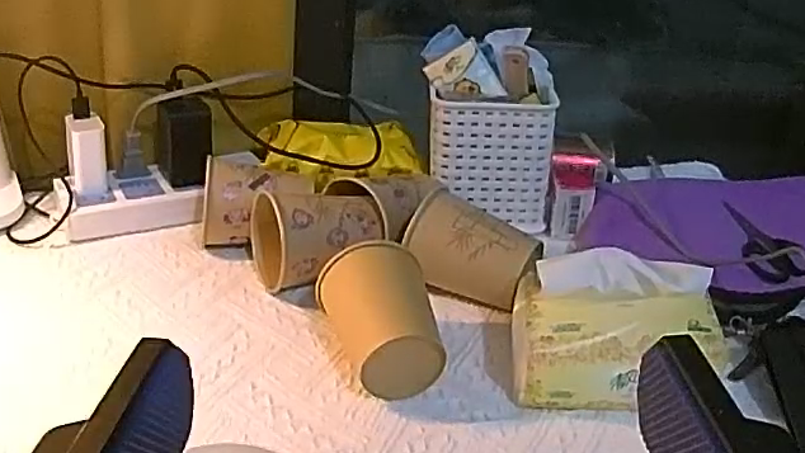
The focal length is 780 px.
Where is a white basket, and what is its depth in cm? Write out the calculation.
Pixel: (492, 152)
Edge pixels: (430, 159), (549, 165)
Size in pixels = √((549 - 430)² + (165 - 159)²) = 119 px
Physical size ≈ 9.6 cm
Distance from the camera = focal length · physical size / size in pixels = 780 · 9.6 / 119 = 62.9 cm
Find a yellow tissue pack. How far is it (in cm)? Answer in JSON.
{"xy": [577, 341], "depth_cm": 42.7}
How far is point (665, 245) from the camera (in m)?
0.574
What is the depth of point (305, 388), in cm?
44.9
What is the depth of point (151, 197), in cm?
61.3
